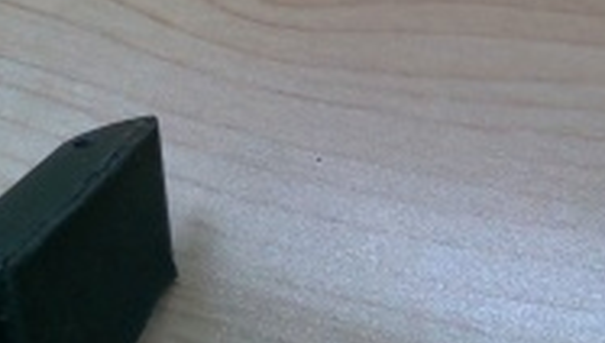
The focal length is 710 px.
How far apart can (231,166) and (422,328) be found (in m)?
0.04

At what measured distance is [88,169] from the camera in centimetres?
7.7

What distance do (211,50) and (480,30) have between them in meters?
0.05

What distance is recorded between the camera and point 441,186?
10.7 centimetres

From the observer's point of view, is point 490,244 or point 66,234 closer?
point 66,234

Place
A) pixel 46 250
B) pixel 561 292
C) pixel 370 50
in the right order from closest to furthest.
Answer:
pixel 46 250, pixel 561 292, pixel 370 50

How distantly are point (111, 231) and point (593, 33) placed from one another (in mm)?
84

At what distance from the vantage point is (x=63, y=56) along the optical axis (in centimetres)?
12.4

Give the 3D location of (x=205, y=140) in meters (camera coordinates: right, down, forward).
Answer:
(-0.015, -0.005, 0.114)

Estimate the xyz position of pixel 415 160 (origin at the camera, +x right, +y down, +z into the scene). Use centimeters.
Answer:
(1.8, -0.2, 10.9)

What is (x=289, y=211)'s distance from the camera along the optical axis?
10.8cm

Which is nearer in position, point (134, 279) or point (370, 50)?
point (134, 279)

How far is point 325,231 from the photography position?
0.348ft

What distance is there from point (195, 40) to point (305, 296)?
49mm

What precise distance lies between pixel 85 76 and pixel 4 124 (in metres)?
0.01

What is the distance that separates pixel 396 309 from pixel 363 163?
0.076ft

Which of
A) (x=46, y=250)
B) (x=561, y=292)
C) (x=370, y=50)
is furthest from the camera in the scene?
(x=370, y=50)

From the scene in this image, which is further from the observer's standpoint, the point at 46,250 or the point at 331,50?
the point at 331,50

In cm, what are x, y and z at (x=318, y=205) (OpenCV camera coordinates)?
(0.3, 0.5, 10.8)

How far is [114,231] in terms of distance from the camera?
3.08 inches

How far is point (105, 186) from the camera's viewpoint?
7.6 centimetres

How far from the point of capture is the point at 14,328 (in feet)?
0.21

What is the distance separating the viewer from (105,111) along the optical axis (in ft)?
0.39
